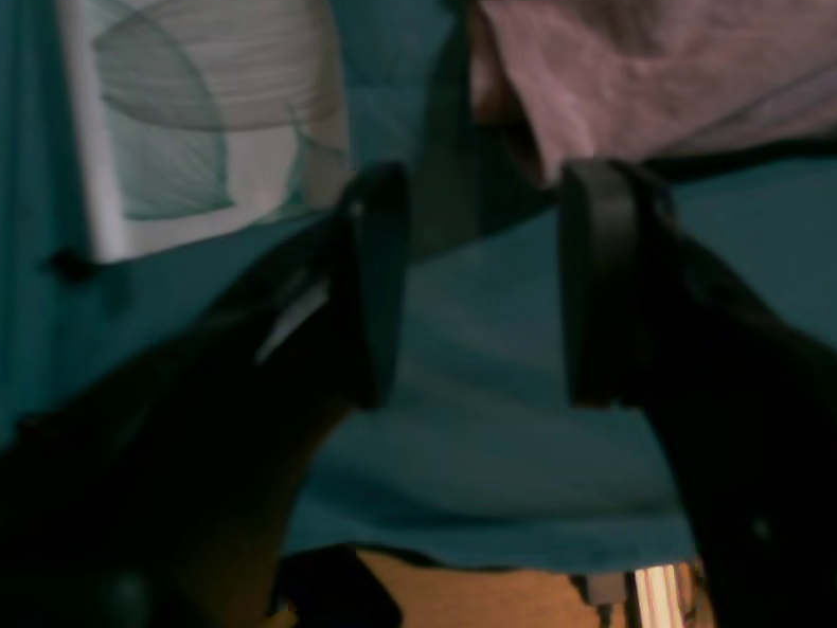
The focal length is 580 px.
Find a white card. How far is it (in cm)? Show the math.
Location: (210, 92)
Endpoints: (73, 110), (340, 71)
Apparent size = sqrt((340 - 73)**2 + (110 - 71)**2) = 270 px
Actual size ~ 11.2 cm
Distance from the camera = focal length * actual size / apparent size = 580 * 11.2 / 270 = 24.1 cm
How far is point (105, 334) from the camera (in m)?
0.23
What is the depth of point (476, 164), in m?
0.23
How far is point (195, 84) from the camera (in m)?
0.24
